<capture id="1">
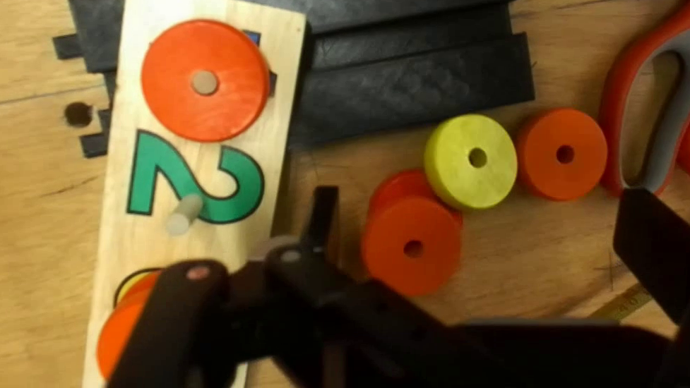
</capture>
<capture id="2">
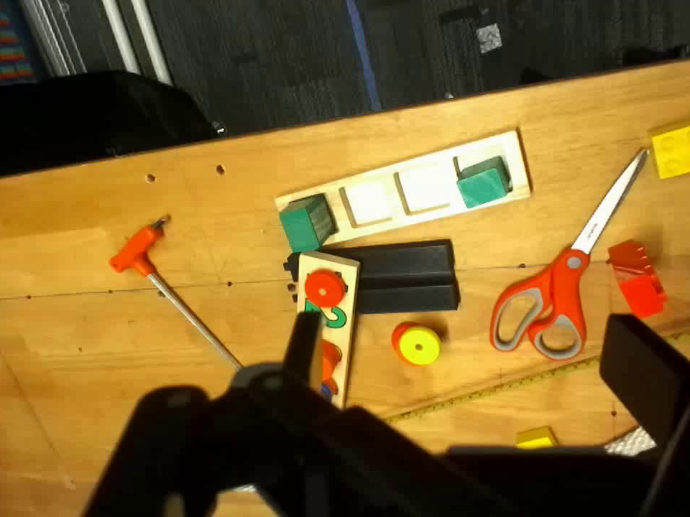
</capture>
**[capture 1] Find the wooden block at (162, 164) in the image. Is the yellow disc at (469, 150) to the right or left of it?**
right

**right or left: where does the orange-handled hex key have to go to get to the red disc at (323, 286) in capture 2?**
right

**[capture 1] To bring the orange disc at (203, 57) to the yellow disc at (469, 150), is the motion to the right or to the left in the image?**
right

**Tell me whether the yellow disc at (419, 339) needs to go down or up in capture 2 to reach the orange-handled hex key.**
up

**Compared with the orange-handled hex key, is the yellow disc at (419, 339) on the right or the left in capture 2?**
right

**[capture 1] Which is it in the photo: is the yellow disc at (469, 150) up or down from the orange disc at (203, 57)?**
down

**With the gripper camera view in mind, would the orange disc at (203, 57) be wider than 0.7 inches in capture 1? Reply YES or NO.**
YES

